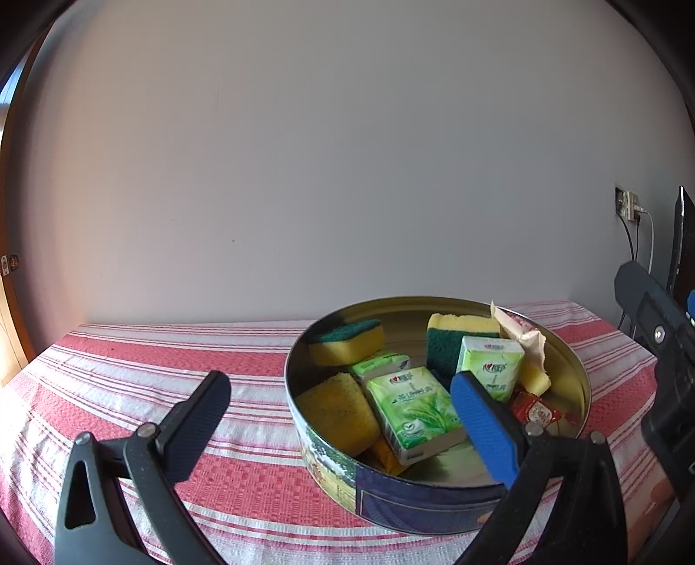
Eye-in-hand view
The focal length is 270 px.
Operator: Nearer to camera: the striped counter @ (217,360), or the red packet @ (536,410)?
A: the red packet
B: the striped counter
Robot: A
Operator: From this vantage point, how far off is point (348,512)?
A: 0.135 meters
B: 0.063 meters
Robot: A
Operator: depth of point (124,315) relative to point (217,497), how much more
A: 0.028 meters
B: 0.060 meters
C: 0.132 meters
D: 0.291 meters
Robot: D
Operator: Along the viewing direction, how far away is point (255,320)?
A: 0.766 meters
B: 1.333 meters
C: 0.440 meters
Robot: C
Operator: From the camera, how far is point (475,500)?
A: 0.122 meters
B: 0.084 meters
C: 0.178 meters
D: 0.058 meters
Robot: B
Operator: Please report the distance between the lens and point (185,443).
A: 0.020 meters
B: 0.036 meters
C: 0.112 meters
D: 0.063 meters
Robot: D
